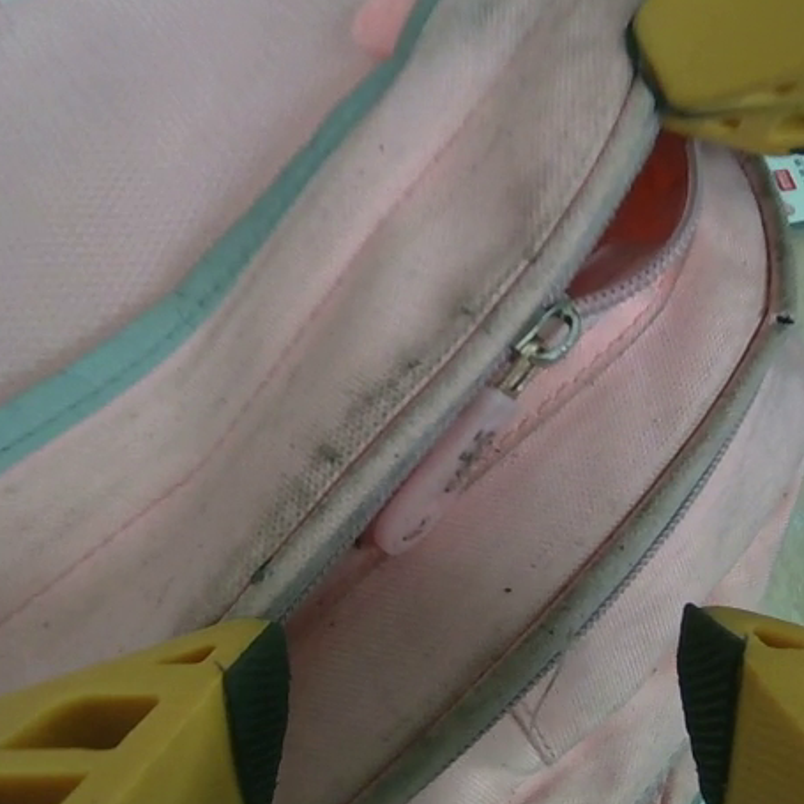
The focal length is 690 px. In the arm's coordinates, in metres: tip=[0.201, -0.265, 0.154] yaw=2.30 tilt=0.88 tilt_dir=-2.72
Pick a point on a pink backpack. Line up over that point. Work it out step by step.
Pink backpack: at (492, 523)
Where the gripper would land: (460, 653)
Gap right in the image ≈ 0.005 m
Gap up in the image ≈ 0.019 m
Image right, in the arm's axes = (cos(yaw), sin(yaw)) = (cos(2.30), sin(2.30)) = (-0.666, 0.746)
Image up, in the arm's axes = (-sin(yaw), cos(yaw)) = (-0.746, -0.666)
Move = gap right × image right + gap up × image up = 0.005 × (-0.666, 0.746) + 0.019 × (-0.746, -0.666) = (-0.018, -0.009) m
Target = tip + move = (0.201, -0.265) + (-0.018, -0.009) = (0.183, -0.274) m
Distance to move = √((-0.018)² + (-0.009)²) = 0.02012 m
Lined up before moving (within 0.02 m)? 0.02012 ≥ 0.02, so no
